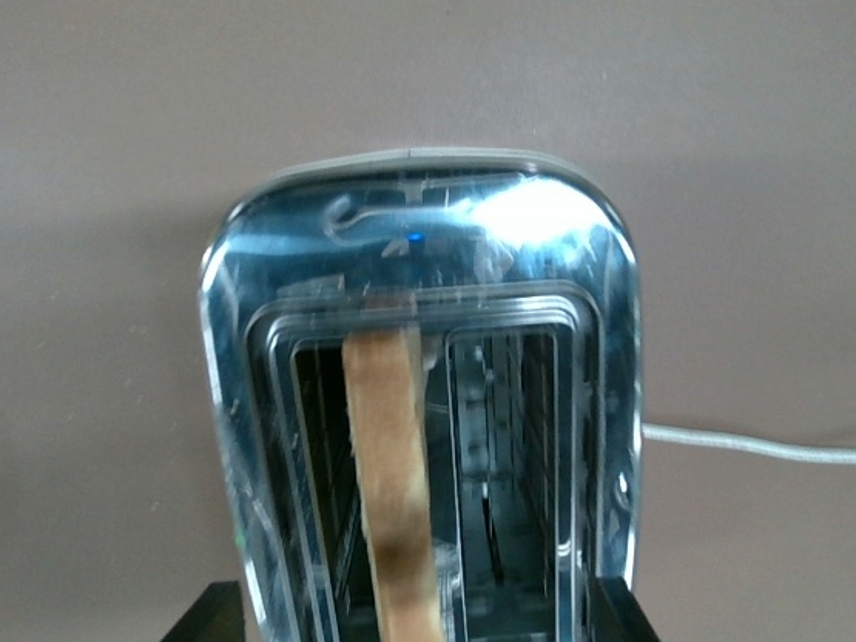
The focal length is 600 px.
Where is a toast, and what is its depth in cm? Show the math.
Position in the image: (390, 494)
Edges: (362, 521), (428, 516)
Size in pixels = sqrt((428 - 362)^2 + (521 - 516)^2) = 66 px
Real size ≈ 2.2 cm
Distance from the camera = focal length * real size / size in pixels = 600 * 2.2 / 66 = 20.0 cm
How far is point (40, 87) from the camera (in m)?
0.33
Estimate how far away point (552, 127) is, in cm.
35.1
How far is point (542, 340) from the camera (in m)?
0.21
